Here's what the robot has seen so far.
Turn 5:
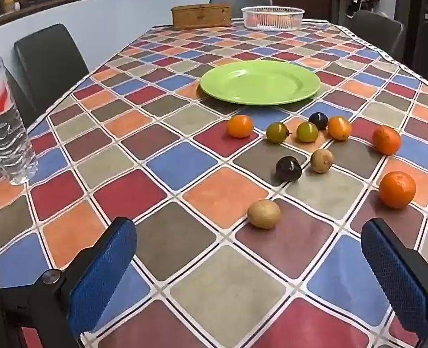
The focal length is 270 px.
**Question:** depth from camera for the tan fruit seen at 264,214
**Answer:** 23 centimeters

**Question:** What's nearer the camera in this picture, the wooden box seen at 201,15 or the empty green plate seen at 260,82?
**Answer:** the empty green plate

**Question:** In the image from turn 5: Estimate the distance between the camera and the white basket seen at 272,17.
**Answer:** 90 centimeters

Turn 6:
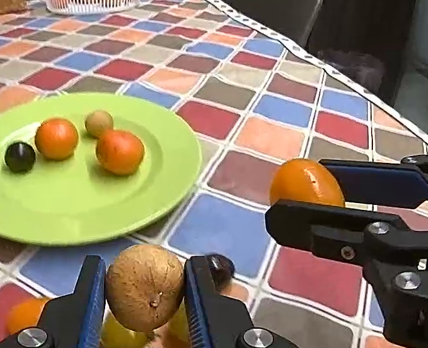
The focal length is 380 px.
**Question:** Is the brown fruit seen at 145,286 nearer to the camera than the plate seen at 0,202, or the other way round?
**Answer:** the brown fruit

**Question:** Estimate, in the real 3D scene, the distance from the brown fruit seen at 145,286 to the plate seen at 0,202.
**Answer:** 21 centimeters

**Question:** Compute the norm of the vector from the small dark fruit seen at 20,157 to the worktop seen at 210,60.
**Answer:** 36 centimeters

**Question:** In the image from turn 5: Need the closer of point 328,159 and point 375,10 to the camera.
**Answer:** point 328,159

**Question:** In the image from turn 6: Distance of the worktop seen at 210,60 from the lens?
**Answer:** 57 centimeters

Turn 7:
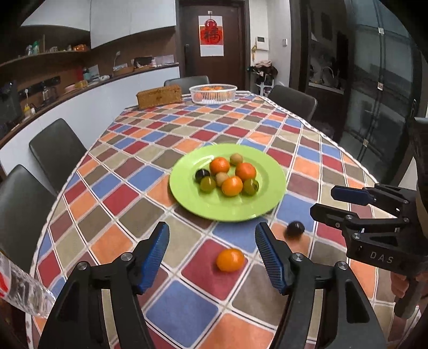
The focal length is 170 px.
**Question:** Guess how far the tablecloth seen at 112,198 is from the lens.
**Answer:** 29 centimeters

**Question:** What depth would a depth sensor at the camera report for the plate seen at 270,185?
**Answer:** 28 centimeters

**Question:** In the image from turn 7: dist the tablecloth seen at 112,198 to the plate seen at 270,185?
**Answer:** 31 centimeters

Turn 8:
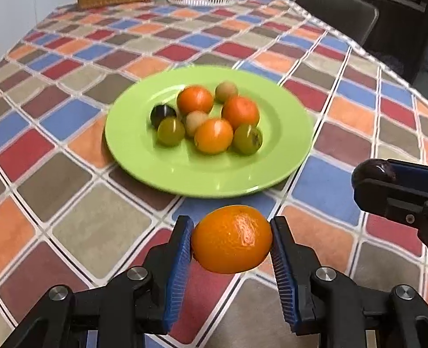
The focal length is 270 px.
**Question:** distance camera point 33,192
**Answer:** 22 centimeters

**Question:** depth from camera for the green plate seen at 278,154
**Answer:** 25 centimeters

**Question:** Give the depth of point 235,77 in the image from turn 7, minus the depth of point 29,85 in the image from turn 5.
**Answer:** 119 centimeters

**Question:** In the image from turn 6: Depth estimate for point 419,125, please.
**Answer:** 137 centimeters

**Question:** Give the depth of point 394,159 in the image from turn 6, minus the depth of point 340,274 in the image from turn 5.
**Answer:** 20 centimeters

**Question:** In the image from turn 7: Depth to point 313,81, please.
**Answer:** 182 centimeters

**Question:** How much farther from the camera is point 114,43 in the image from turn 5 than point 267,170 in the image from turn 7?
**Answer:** 140 centimeters

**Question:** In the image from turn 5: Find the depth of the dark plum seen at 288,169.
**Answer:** 27 centimeters

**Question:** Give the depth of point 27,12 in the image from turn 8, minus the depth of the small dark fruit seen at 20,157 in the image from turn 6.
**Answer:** 93 centimeters

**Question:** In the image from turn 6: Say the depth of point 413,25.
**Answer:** 126 centimeters

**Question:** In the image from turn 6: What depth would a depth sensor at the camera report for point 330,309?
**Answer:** 23 centimeters

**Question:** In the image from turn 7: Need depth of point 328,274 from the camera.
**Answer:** 6 centimeters

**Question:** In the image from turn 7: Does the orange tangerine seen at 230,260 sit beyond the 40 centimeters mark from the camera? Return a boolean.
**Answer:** false

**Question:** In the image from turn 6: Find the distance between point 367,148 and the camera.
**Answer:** 41 centimeters

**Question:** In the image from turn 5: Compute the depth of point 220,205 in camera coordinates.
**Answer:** 27 centimeters

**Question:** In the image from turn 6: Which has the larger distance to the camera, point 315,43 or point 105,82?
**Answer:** point 315,43

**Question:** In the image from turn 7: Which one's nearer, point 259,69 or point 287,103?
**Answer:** point 287,103

